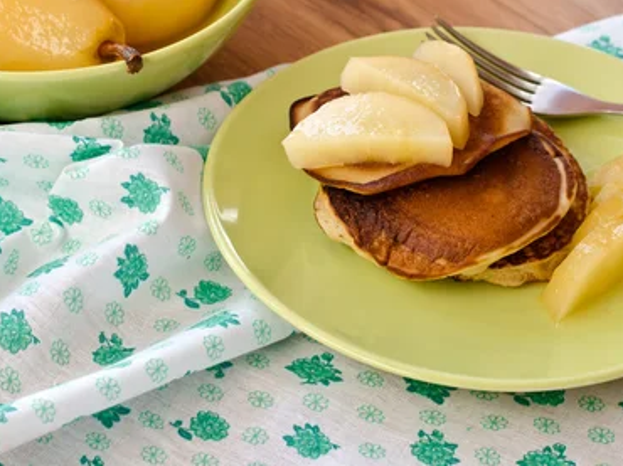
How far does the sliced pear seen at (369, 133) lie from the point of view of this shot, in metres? ~0.627 m.
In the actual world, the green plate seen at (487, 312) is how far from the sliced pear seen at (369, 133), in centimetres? ~7.7 cm.
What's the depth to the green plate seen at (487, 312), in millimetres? ~625 mm.
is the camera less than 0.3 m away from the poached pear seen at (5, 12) No.
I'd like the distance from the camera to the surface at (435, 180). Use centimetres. ~63.5 cm.
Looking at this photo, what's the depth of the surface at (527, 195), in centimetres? ~62.7 cm.
